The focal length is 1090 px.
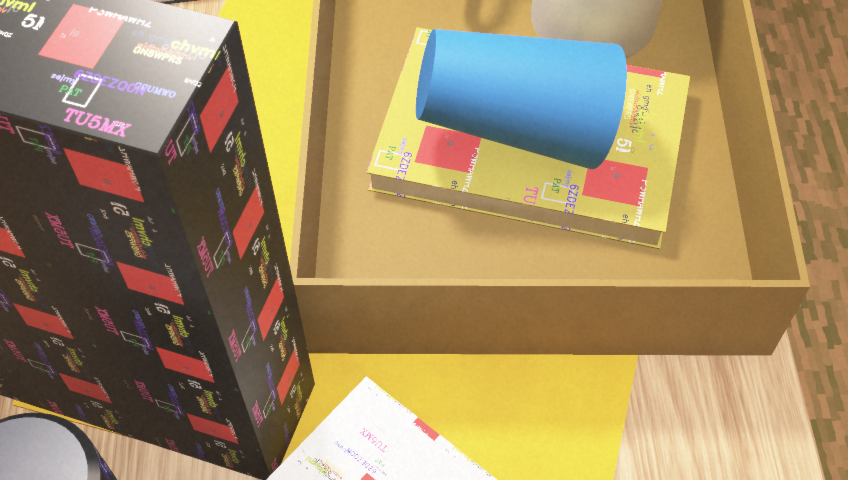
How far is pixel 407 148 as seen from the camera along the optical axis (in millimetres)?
660

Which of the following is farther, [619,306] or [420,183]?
[420,183]

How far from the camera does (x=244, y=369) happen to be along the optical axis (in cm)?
47.1

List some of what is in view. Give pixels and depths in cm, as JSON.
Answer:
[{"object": "cup", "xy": [525, 92], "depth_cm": 59.2}]

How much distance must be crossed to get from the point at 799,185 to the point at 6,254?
3.999 ft

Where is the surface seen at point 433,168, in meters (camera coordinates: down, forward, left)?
(-0.043, 0.652, -0.006)

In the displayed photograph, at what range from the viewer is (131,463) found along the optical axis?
1.894 feet

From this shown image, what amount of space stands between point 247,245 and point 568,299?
19.1 centimetres

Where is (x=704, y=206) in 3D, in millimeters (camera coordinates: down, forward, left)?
(-20, 658, -169)

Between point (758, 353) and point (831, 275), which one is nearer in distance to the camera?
point (758, 353)

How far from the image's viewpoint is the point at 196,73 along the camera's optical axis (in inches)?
13.82

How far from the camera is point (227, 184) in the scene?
0.394 m

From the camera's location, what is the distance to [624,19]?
0.688m

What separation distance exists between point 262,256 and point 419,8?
0.344 metres

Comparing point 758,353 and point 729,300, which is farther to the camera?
point 758,353

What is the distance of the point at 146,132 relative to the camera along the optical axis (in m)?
0.338

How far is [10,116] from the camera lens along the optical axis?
0.343 metres

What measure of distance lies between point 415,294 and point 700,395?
0.559ft
